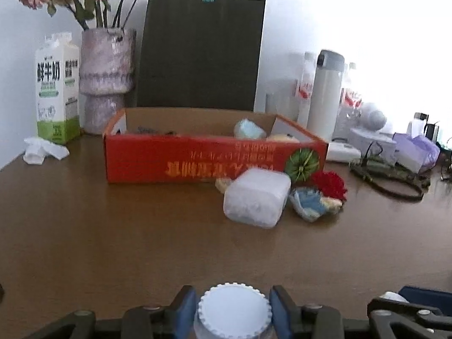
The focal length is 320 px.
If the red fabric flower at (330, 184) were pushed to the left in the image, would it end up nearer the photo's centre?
Yes.
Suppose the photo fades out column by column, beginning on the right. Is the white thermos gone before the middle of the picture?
Yes.
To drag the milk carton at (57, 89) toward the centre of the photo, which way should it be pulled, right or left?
Right.
